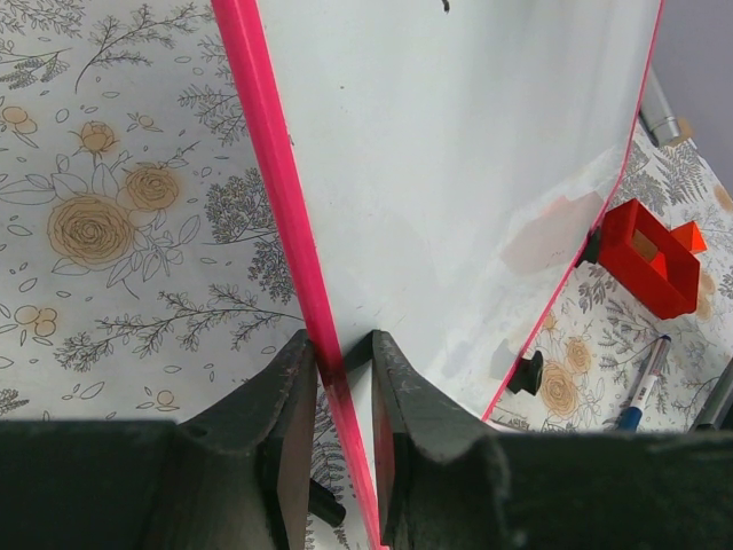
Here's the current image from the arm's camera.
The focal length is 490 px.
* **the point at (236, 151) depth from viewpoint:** 0.303m
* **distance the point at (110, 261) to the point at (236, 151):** 0.104m
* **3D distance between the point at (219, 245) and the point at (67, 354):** 0.095m
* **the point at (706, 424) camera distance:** 0.446m
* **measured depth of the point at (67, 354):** 0.218m
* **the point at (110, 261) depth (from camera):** 0.242m
